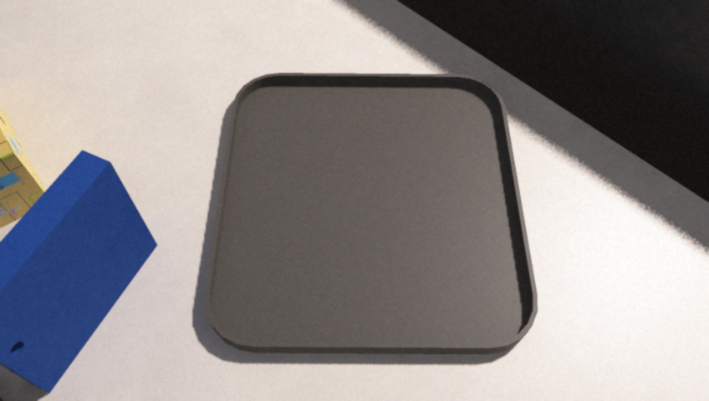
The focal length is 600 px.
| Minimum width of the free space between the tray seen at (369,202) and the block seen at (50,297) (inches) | 1.9 |
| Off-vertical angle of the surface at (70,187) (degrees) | 90 |
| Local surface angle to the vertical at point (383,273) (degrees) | 90 |
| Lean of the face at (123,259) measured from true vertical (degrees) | 0 |
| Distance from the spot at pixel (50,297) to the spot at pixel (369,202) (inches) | 10.2 |
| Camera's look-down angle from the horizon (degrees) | 58 |
